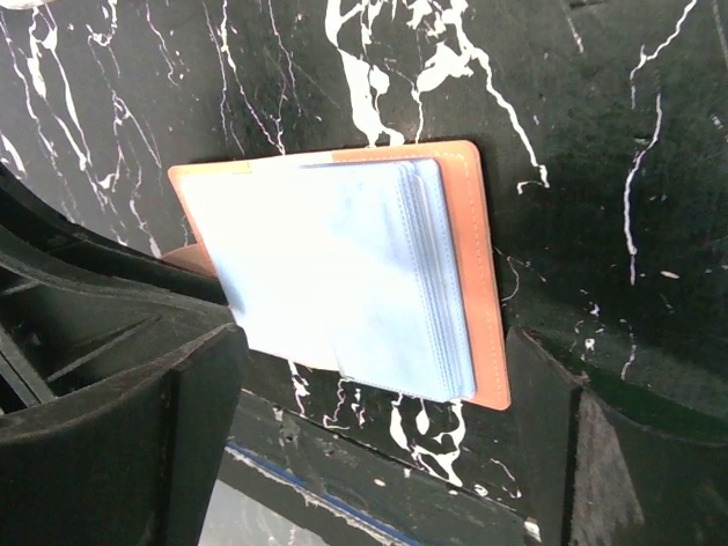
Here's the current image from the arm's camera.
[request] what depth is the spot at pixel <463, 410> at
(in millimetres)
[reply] 213 mm or so.
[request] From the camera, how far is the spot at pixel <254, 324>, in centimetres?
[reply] Around 25.7 cm.
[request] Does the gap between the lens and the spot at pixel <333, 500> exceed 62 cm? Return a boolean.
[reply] false
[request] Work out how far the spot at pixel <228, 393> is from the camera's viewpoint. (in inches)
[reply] Approximately 5.2 in.
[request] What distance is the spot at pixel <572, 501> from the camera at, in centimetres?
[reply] The depth is 8.7 cm.
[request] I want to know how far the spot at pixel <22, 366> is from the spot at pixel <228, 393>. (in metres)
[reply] About 0.115 m.
